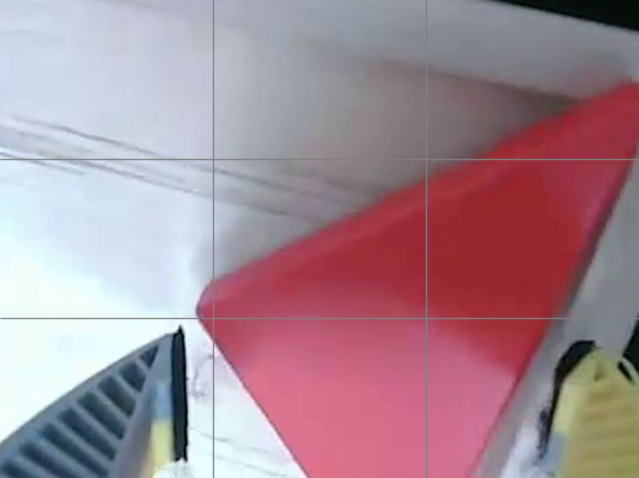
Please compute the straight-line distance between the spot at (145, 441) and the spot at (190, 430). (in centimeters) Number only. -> 2.7
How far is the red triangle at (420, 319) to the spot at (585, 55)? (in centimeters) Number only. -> 4.0
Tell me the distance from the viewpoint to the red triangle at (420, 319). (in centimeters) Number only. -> 11.6
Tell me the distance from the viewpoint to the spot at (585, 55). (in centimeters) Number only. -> 10.7
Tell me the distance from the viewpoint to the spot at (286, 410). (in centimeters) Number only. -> 12.2
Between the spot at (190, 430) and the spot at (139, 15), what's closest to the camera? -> spot at (139, 15)
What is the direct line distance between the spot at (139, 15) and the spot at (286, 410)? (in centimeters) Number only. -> 6.1
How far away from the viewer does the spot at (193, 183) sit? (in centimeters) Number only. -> 11.6
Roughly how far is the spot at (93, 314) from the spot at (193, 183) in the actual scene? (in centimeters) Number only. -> 2.8
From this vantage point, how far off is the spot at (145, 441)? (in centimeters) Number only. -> 10.4
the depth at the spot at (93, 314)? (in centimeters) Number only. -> 12.4
